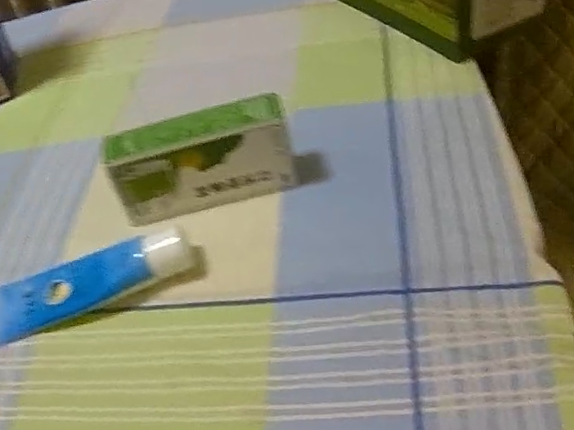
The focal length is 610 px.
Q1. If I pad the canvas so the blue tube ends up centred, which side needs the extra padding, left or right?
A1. Left.

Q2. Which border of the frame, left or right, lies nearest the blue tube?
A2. Left.

